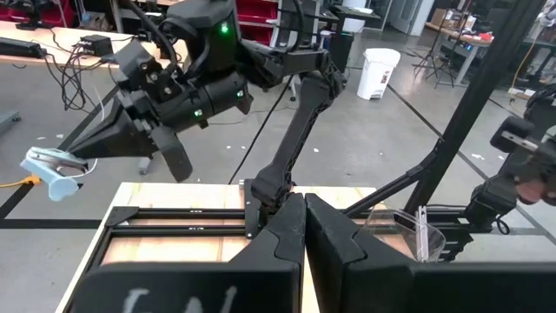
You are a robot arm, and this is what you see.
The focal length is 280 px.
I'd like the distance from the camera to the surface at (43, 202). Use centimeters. Roughly 172.3 cm.
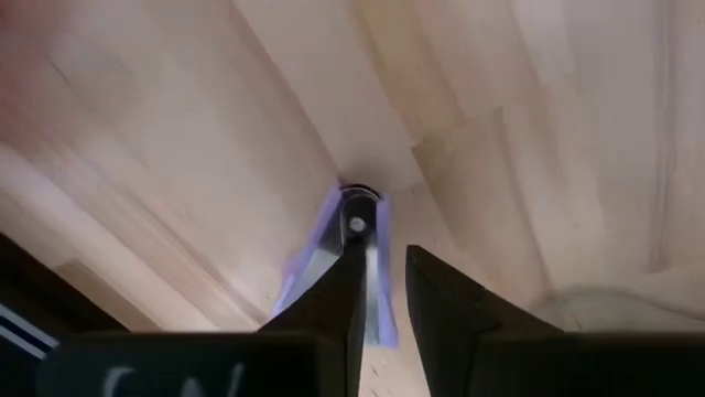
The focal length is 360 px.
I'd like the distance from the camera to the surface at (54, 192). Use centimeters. Roughly 12.4 cm.
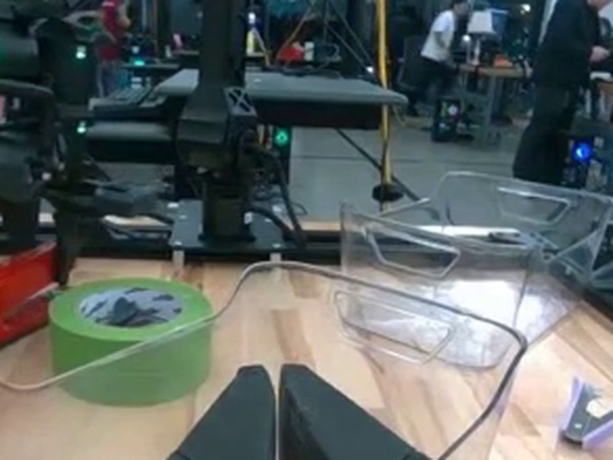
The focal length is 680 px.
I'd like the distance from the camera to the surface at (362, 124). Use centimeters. Roughly 127.7 cm.
